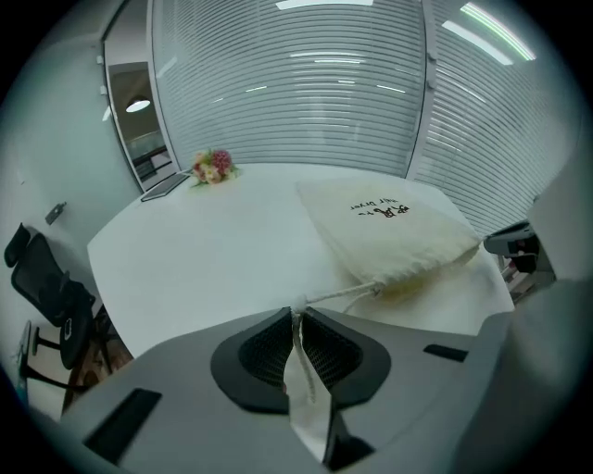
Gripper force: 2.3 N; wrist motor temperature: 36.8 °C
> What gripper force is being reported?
2.3 N
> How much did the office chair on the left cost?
Can't tell from the photo.
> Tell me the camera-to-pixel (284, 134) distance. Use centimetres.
43.5 centimeters
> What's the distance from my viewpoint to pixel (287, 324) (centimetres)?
9.2 centimeters
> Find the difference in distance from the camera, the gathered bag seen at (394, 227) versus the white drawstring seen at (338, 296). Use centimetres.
7.0 centimeters
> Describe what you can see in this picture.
A gripper holds a white cord in front of a white table with a cream cloth bag and a small bunch of flowers on it, in a room with window blinds and a black office chair.
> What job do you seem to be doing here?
Pulling a cloth bag's drawstring
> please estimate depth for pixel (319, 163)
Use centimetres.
47.8 centimeters
